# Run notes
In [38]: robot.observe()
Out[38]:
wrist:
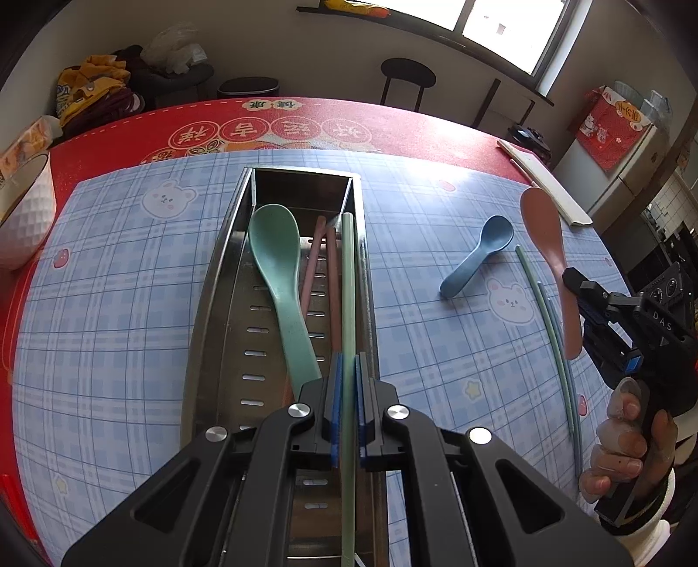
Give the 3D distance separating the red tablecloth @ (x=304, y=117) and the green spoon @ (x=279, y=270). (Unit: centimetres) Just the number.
29.8
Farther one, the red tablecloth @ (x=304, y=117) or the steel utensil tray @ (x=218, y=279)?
red tablecloth
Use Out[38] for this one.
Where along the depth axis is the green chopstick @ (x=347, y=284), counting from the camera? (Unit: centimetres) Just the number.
15.5
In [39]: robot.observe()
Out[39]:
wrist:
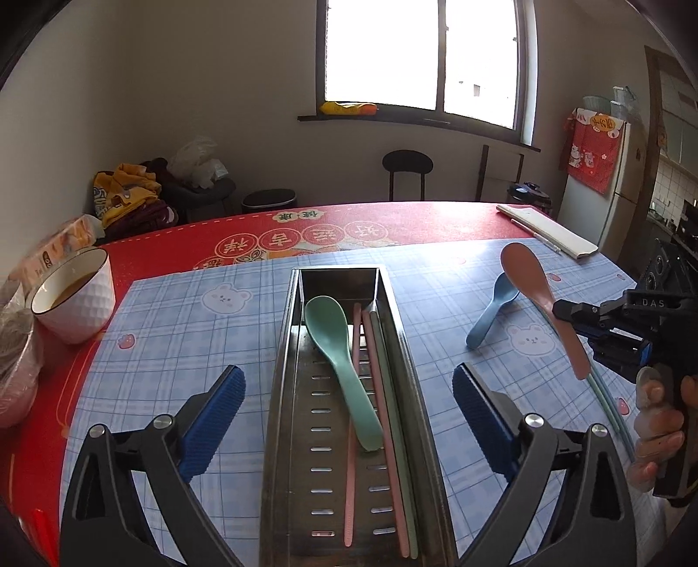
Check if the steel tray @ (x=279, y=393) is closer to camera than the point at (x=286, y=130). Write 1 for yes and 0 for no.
1
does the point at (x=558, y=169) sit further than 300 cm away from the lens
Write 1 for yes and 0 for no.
0
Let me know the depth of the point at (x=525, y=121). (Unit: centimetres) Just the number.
125.7
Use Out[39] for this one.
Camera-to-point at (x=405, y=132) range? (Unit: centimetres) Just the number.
113.0
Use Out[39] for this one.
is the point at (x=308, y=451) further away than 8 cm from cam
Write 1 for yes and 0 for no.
1
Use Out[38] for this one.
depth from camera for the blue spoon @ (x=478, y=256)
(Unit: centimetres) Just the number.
22.5
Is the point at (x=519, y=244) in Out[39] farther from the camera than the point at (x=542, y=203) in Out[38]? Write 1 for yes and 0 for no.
1
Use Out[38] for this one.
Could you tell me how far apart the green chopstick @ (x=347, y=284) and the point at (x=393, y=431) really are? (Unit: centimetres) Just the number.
9.6
